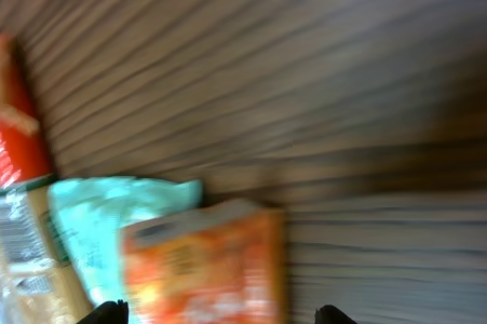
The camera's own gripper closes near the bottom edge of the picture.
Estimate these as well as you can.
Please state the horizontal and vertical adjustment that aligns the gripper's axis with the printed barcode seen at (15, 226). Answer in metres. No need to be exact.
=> Left by 0.11 m, down by 0.02 m
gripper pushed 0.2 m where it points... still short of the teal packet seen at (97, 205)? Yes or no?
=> No
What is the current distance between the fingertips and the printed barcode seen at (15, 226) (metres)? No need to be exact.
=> 0.14 m
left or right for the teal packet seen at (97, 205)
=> Left
